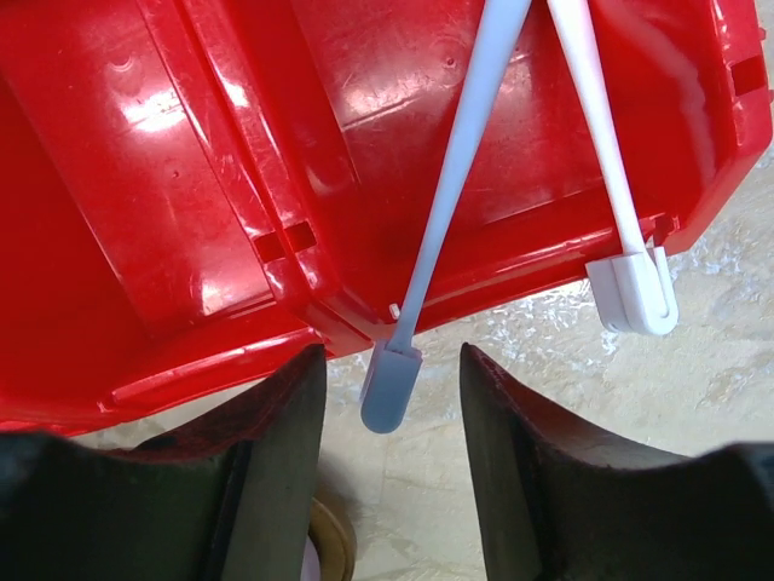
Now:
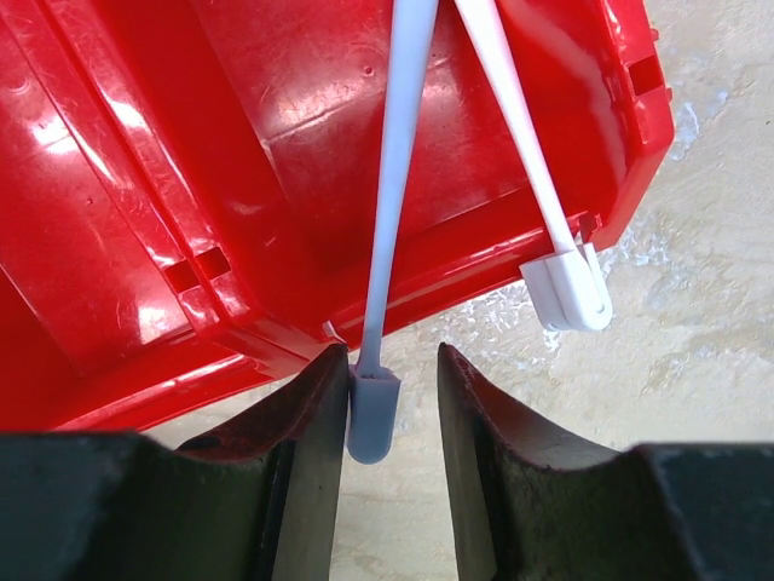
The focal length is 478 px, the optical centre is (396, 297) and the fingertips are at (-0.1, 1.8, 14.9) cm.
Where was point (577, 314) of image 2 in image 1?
[640, 317]
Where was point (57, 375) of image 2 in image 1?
[132, 336]
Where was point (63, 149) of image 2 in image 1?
[157, 124]
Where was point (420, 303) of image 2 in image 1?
[481, 294]
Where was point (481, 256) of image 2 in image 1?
[548, 252]
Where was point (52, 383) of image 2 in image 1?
[128, 343]
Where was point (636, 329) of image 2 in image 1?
[699, 339]
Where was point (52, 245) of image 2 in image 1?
[137, 214]
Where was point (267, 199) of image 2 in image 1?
[342, 182]
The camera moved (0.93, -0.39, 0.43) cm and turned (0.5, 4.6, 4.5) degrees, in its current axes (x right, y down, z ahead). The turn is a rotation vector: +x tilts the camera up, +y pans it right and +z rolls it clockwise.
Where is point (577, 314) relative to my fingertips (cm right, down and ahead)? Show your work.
Match in image 1: (640, 317)
Lens distortion: too large to triangulate
Depth by eye ≈ 15.0 cm
Right of the camera = (x − centre x) × depth ÷ focal length = (577 − 396) × 15.0 ÷ 478 = 5.7 cm
Down from the camera = (y − centre y) × depth ÷ focal length = (314 − 297) × 15.0 ÷ 478 = 0.5 cm
Offset = (right, down, depth) − fingertips = (5.7, 0.5, 15.0) − (-0.1, 1.8, 14.9) = (5.8, -1.3, 0.1) cm
Between the fingers? no
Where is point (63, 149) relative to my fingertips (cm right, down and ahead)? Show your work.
Match in image 1: (157, 124)
Lens distortion: small
Without the rotation = (157, 124) rotated by (-0.5, -4.6, -4.5) degrees = (94, 142)
Disparity in x = 94 − 63 = 31 px
Pixels from centre = 94 − 396 = -302 px
Depth = (focal length × move right − pixels from centre × move ahead) ÷ disparity = (478 × 0.93 − (-302) × 0.43) ÷ 31 = (444.54 − (-129.86)) ÷ 31 = 574.4 ÷ 31 = 18.5 cm
Right of the camera ≈ -13.1 cm
Down from the camera ≈ -5.8 cm
Offset = (right, down, depth) − fingertips = (-13.1, -5.8, 18.5) − (-0.1, 1.8, 14.9) = (-13.0, -7.6, 3.6) cm
Between the fingers? no
